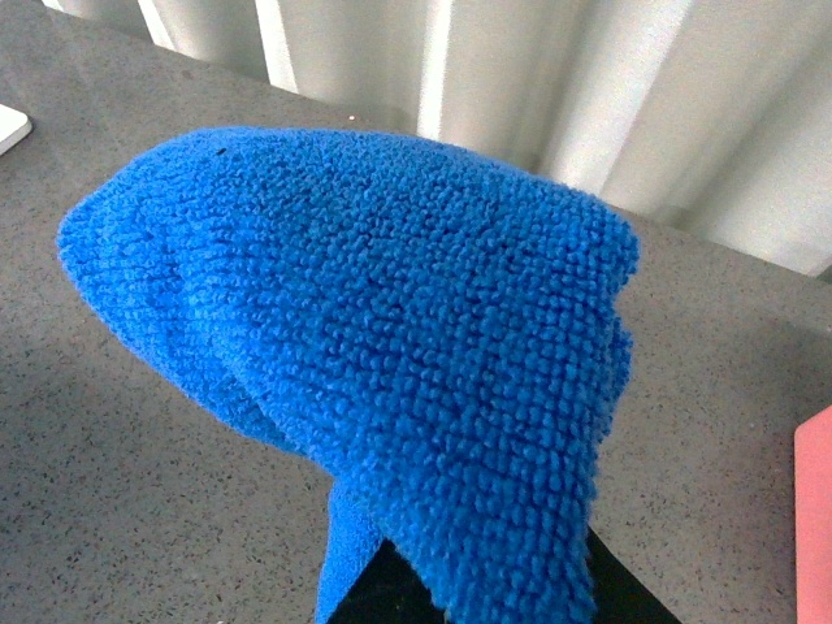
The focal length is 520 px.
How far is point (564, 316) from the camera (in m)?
0.069
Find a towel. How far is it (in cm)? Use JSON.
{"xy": [378, 338], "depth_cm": 6.8}
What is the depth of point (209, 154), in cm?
8.9
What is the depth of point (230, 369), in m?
0.076
